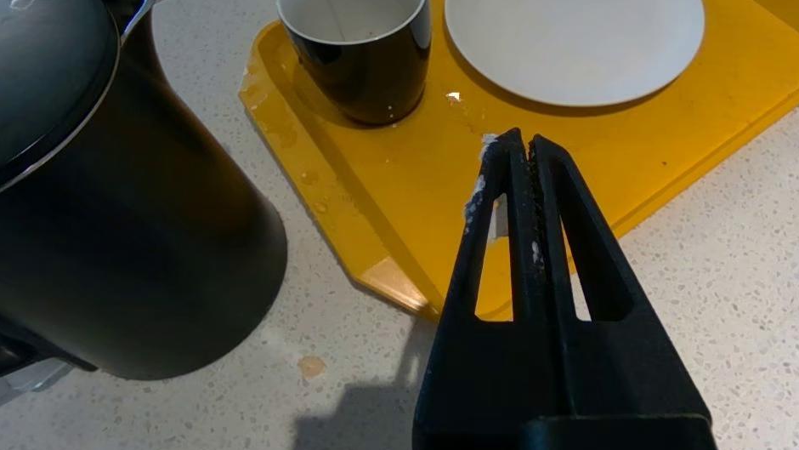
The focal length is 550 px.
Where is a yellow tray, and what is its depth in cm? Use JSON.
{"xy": [382, 178], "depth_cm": 37.8}
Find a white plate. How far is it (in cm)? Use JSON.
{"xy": [574, 12], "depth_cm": 45.0}
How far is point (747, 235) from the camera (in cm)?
35.7
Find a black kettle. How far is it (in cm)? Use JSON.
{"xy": [110, 233], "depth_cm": 21.6}
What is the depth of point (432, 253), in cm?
35.0
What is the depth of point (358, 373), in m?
0.315
